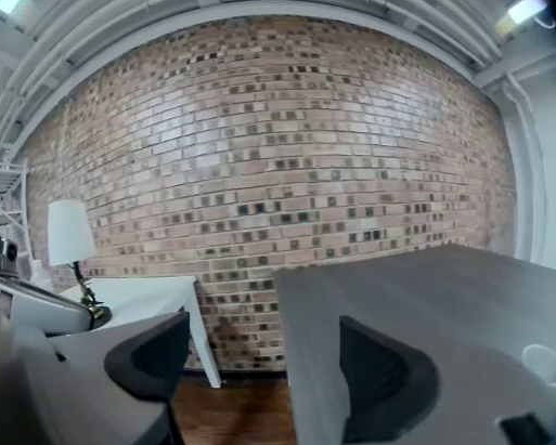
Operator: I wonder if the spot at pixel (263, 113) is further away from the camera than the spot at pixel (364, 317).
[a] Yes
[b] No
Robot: [a]
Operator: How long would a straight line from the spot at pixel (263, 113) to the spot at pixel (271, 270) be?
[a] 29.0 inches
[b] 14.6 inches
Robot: [a]
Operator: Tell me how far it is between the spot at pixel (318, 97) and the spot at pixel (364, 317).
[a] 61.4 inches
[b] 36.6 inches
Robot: [b]
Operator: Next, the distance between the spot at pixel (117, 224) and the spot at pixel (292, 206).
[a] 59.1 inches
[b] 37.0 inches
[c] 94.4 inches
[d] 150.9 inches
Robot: [b]
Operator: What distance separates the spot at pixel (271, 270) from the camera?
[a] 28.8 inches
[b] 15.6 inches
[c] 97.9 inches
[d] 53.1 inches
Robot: [a]
